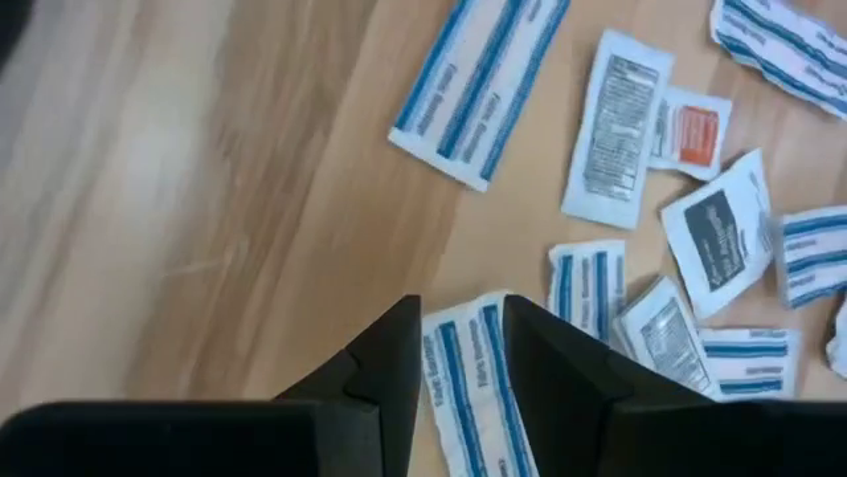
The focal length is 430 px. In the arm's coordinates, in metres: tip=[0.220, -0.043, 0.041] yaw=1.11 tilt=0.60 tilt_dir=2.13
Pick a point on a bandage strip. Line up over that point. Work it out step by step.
Bandage strip: pixel (466, 384)
Going straight down, the gripper lands at: (430, 316)
Gap right in the picture ≈ 0.014 m
Gap up in the picture ≈ -0.022 m
Picture right, in the arm's axes = (cos(yaw), sin(yaw)) = (cos(1.11), sin(1.11)) = (0.445, 0.896)
Picture up, in the arm's axes = (-sin(yaw), cos(yaw)) = (-0.896, 0.445)
Move = gap right · picture right + gap up · picture up = 0.014 · (0.445, 0.896) + (-0.022) · (-0.896, 0.445) = (0.026, 0.003) m
Target = tip + move = (0.220, -0.043) + (0.026, 0.003) = (0.246, -0.040) m
Distance to move = √(0.026² + 0.003²) = 0.026 m
Lined up to begin with (within 0.02 m)? 0.026 ≥ 0.02, so no
